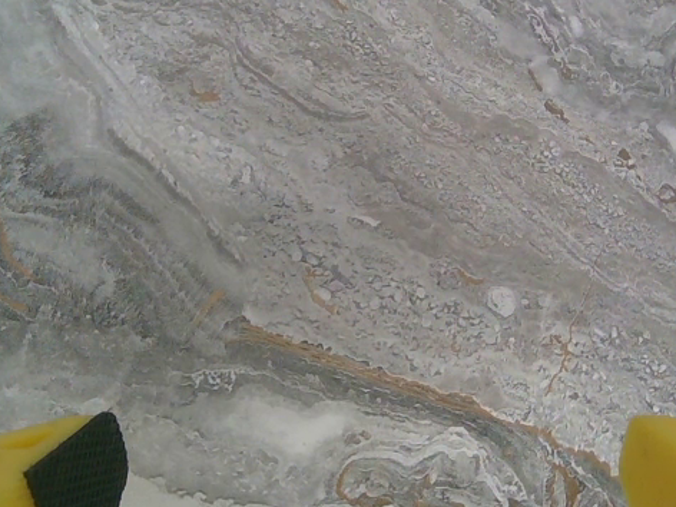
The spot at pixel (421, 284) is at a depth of 18.4 centimeters.
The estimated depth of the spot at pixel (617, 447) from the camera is 18.5 centimeters.
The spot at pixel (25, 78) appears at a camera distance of 17.2 centimeters.
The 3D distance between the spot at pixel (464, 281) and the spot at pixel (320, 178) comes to 5.9 centimeters.
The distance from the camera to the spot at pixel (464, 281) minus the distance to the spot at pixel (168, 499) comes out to 3.5 centimeters.
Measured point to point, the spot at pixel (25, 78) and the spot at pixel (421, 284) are 13.9 centimeters apart.
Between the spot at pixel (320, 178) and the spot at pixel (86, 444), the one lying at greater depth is the spot at pixel (320, 178).
